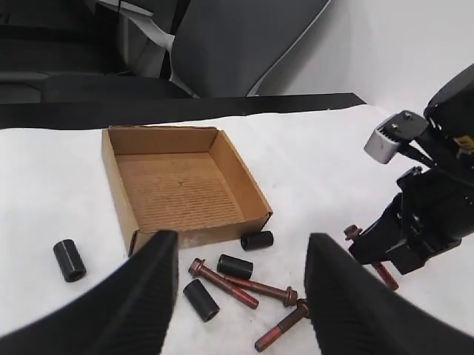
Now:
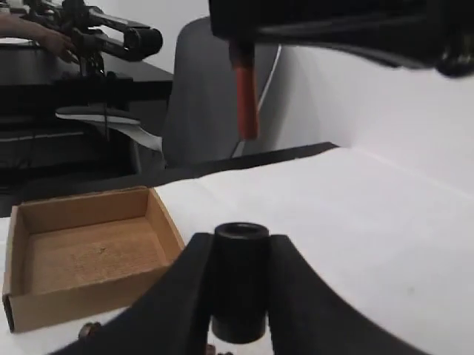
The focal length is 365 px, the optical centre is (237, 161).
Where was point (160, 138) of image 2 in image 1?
[171, 37]
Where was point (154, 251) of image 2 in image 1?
[224, 192]
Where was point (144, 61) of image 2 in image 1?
out of view
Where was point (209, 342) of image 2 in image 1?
[284, 286]
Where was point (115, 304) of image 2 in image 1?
[208, 242]
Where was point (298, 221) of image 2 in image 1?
[337, 181]
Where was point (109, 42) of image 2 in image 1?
out of view
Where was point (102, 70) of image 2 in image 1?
out of view
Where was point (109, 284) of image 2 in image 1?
[211, 228]
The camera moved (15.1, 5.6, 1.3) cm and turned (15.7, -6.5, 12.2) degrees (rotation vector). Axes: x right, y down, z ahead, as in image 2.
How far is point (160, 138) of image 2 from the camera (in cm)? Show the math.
In image 1: (171, 37)
Lens distortion: small
With the camera's turn undone = (171, 37) rotated by (-15.7, 6.5, -12.2) degrees = (202, 153)
Disparity in x = 202 − 160 = 42 px
Pixels from centre = 202 − 237 = -35 px
Depth = (focal length × move right − pixels from centre × move ahead) / disparity = (365 × 15.1 − (-35) × 1.3) / 42 = (5511.5 − (-45.5)) / 42 = 5557 / 42 = 132.3 cm
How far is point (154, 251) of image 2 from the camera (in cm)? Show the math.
In image 1: (224, 192)
Lens distortion: small
With the camera's turn undone = (224, 192) rotated by (-15.7, 6.5, -12.2) degrees = (284, 295)
Disparity in x = 284 − 154 = 130 px
Pixels from centre = 284 − 237 = 47 px
Depth = (focal length × move right − pixels from centre × move ahead) / disparity = (365 × 15.1 − 47 × 1.3) / 130 = (5511.5 − 61.1) / 130 = 5450.4 / 130 = 41.9 cm
